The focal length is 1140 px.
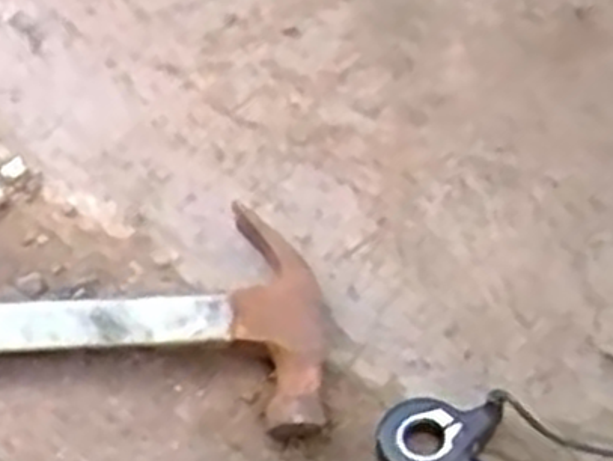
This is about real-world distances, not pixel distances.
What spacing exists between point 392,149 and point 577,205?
0.108m

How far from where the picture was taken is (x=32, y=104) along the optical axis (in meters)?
0.721

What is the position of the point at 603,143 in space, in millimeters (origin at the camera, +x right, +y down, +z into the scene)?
(166, -48, 635)

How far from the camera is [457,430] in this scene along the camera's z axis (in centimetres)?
55.4

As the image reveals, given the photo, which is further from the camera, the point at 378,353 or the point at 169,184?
the point at 169,184

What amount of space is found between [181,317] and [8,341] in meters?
0.089

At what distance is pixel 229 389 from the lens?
1.973 ft

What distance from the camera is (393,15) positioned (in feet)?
2.293

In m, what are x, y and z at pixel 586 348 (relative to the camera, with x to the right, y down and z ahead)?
(0.142, 0.060, 0.569)

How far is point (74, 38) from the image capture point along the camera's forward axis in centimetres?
71.9

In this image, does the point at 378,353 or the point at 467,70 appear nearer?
the point at 378,353

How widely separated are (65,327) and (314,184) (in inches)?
6.14

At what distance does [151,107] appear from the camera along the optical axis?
0.692m

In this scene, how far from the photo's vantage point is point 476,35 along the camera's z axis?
2.258 ft

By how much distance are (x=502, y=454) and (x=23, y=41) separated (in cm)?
39.4

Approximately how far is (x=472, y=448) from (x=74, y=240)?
0.263 m

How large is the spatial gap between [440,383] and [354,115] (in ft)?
0.560

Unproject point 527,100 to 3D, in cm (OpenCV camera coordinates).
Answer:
(12.8, -7.5, 66.1)

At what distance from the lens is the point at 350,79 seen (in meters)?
0.674

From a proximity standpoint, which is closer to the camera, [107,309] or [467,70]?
[107,309]

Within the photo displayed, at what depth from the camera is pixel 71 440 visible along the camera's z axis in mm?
580
